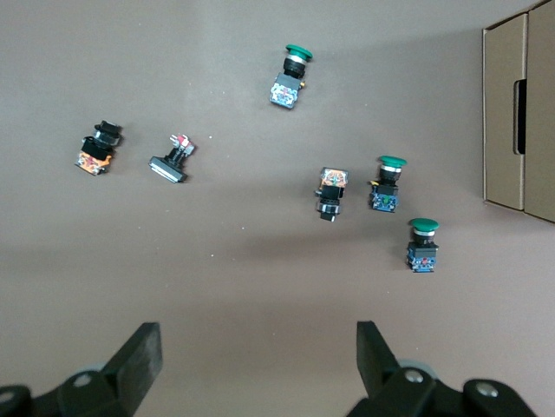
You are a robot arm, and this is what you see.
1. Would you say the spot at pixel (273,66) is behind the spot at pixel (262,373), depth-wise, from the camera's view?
nope
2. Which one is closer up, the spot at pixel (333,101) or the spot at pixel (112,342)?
the spot at pixel (333,101)
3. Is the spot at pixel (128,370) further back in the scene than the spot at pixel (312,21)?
nope
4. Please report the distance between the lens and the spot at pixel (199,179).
approximately 50.7 cm
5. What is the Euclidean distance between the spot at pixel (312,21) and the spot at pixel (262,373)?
approximately 56.1 cm
